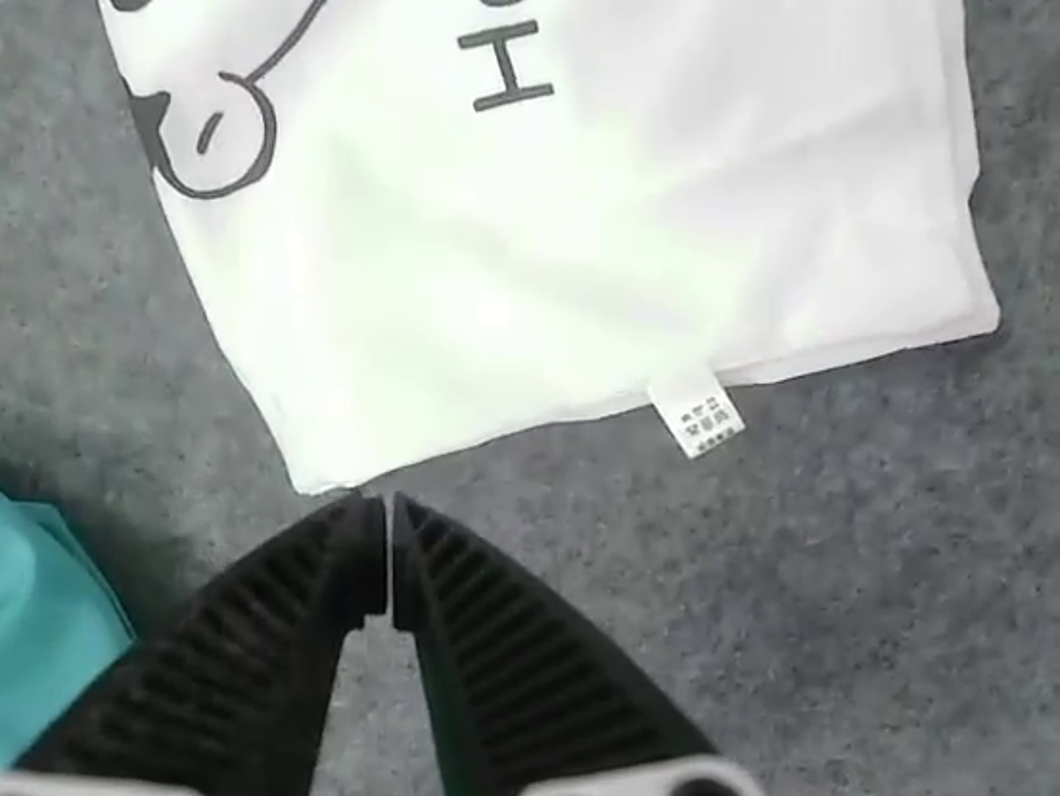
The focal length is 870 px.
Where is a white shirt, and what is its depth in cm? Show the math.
Position in the image: (562, 206)
Opposite edges: (170, 228), (973, 132)
Size in pixels = sqrt((973 - 170)^2 + (228 - 132)^2) = 809 px
Actual size: about 17.3 cm
Distance from the camera = focal length * actual size / size in pixels = 870 * 17.3 / 809 = 18.6 cm
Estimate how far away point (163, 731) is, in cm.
8.6
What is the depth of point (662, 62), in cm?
18.1
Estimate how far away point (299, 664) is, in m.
0.099
